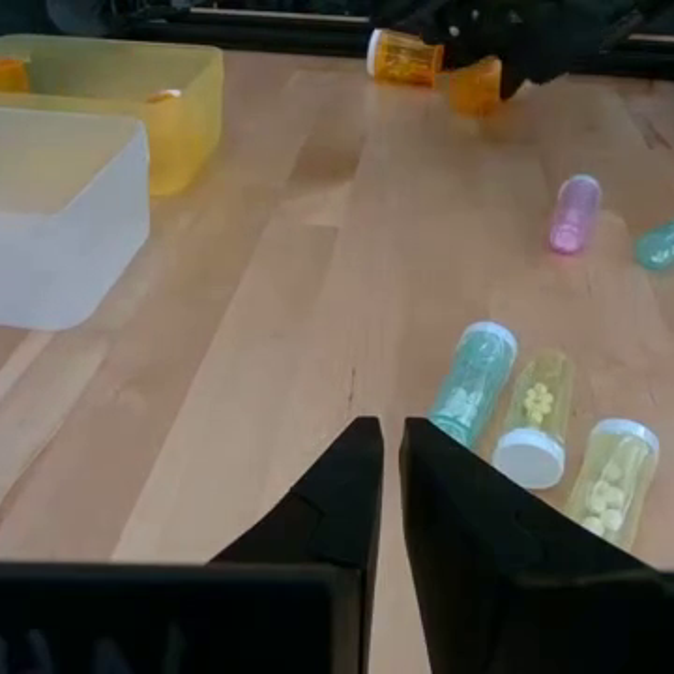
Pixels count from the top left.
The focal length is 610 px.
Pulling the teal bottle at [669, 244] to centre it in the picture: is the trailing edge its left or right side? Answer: right
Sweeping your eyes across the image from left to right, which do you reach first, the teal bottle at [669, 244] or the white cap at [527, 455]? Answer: the white cap
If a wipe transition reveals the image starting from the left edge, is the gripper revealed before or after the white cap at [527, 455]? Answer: before
